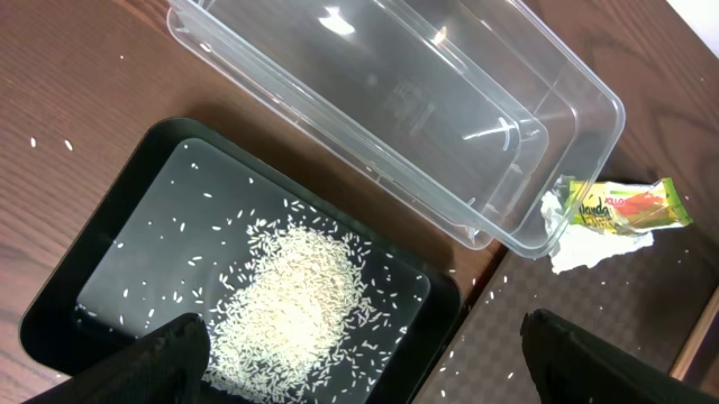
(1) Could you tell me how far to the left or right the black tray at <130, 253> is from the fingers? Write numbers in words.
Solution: One hundred seventy-five millimetres to the left
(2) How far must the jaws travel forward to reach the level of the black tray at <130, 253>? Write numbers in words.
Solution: One hundred fifty-eight millimetres
